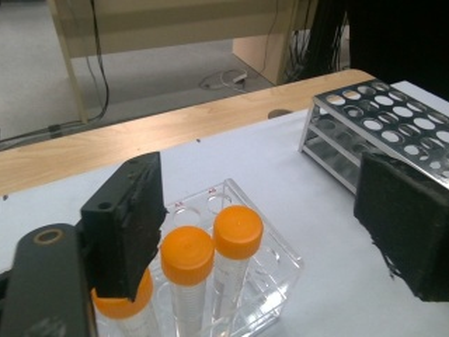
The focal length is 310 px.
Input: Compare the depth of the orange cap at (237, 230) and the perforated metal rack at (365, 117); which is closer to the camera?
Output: the orange cap
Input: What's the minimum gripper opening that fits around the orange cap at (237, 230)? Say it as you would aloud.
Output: two centimetres
